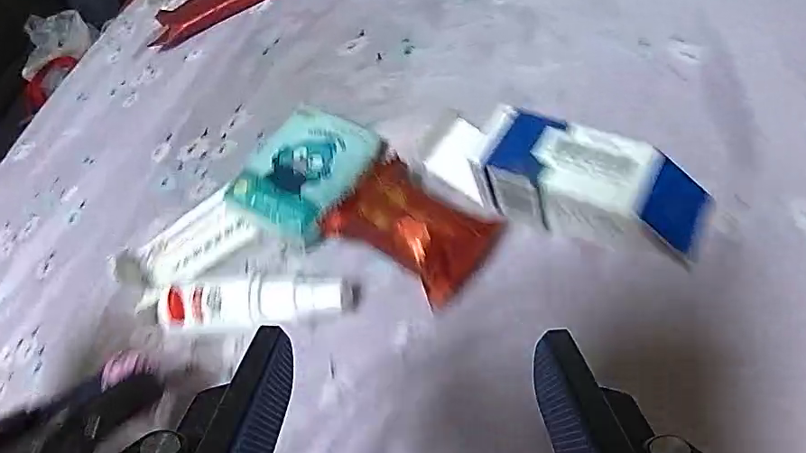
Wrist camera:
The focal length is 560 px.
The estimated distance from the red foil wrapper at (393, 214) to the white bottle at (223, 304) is 8.8 cm.
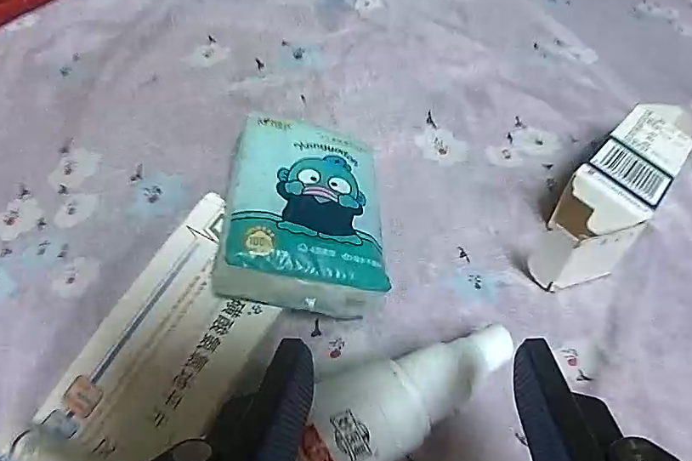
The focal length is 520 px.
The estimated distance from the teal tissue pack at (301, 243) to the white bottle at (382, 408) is 5.5 cm.
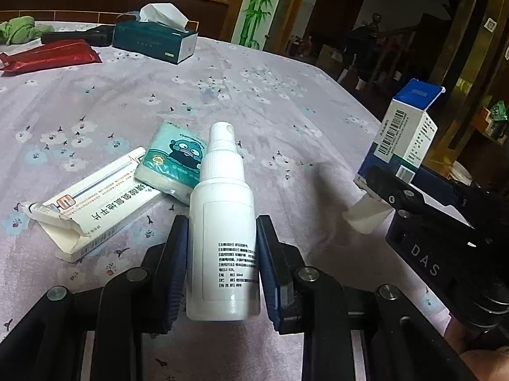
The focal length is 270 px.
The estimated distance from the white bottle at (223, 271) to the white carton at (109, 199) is 11.6 cm.
